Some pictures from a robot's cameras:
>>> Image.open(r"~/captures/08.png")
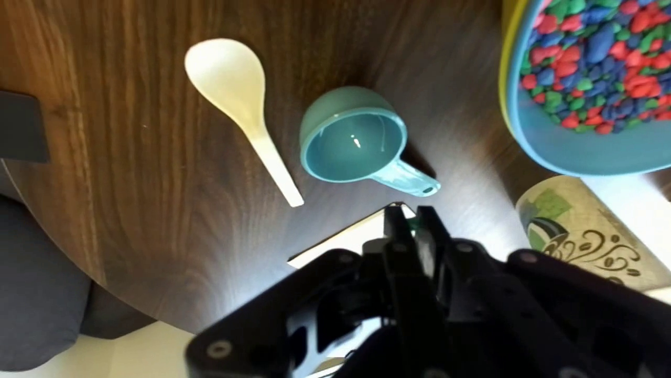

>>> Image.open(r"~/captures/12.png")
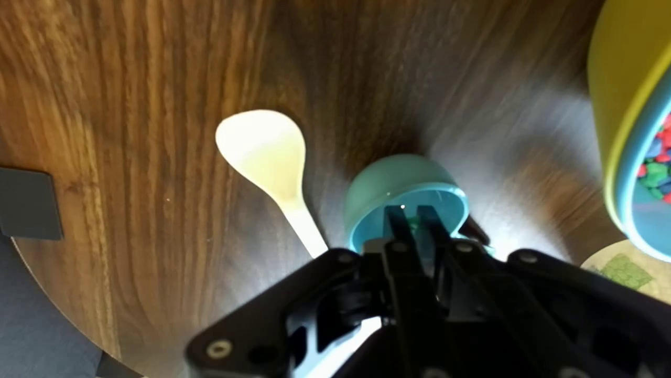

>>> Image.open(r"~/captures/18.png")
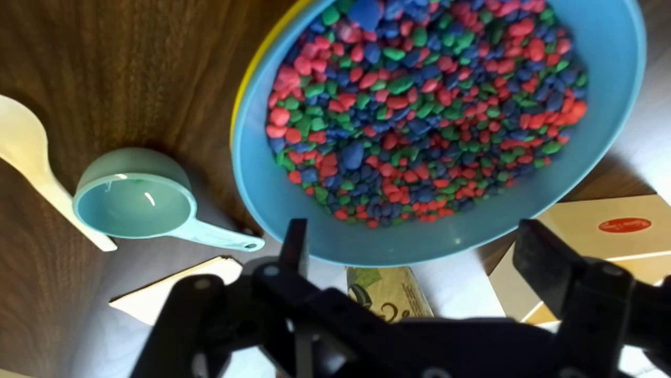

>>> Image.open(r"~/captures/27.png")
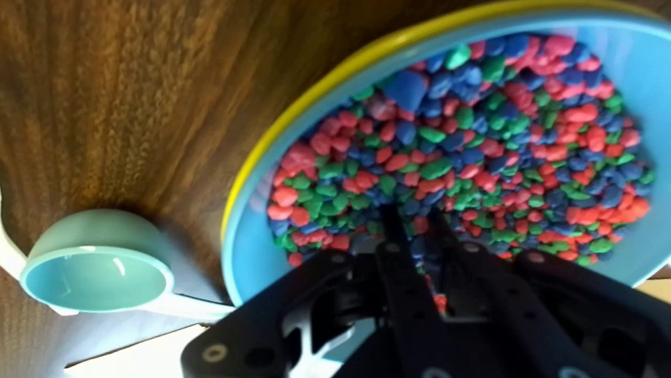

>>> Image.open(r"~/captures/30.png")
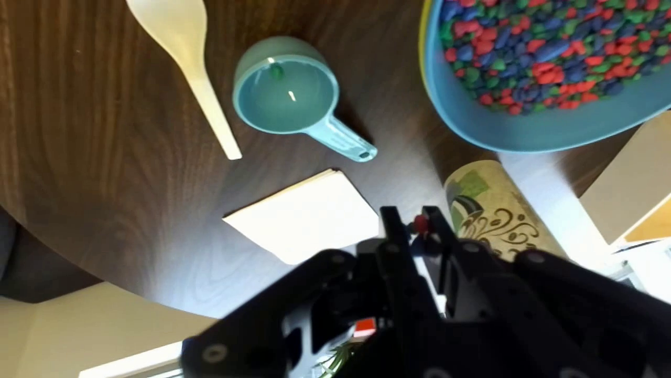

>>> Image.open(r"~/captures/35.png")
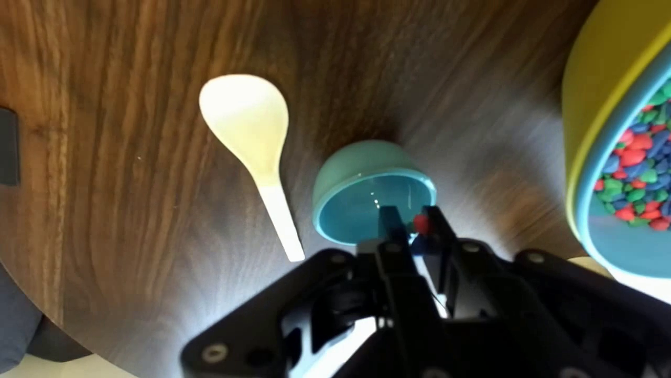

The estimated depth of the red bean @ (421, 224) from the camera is 16 centimetres.
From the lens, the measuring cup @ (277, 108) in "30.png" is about 25 centimetres away.
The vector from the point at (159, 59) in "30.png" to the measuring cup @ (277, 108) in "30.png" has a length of 8 centimetres.
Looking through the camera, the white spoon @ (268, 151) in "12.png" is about 18 centimetres away.
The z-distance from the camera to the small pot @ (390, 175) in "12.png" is 17 centimetres.
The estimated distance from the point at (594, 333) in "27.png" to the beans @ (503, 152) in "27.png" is 7 centimetres.
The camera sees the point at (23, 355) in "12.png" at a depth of 97 centimetres.
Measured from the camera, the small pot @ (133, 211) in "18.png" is 24 centimetres away.
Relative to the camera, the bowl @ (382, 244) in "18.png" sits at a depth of 24 centimetres.
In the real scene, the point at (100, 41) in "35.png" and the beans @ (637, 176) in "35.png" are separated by 23 centimetres, point to point.
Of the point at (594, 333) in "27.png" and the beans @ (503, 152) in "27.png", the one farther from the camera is the beans @ (503, 152) in "27.png".
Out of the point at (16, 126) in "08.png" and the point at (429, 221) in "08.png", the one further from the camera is the point at (16, 126) in "08.png".
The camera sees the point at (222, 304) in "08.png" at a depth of 41 centimetres.
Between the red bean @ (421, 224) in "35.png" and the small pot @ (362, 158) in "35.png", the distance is 4 centimetres.
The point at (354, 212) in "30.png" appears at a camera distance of 39 centimetres.
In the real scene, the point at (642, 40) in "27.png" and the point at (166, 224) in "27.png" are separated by 21 centimetres, point to point.
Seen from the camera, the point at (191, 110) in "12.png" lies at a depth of 17 centimetres.
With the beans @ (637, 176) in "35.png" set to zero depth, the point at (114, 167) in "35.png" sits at 3 centimetres.
